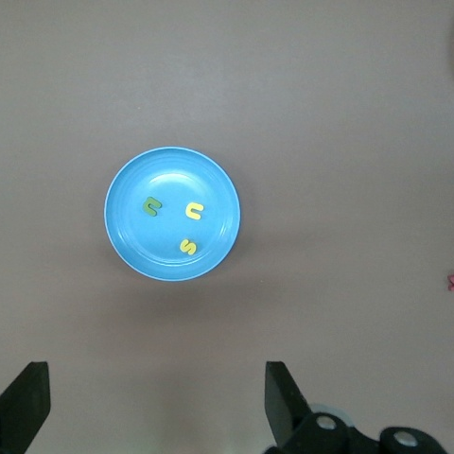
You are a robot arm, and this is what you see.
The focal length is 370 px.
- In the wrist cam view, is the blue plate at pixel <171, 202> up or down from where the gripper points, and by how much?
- 0.070 m up.
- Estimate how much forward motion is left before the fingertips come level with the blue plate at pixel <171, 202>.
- About 0.392 m.
